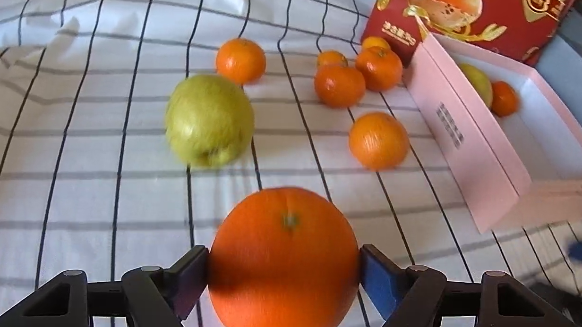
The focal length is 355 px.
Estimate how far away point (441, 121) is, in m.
0.31
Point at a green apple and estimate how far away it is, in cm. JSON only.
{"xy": [210, 120], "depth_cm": 20.0}
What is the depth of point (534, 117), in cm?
37.9
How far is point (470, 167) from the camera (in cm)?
26.5
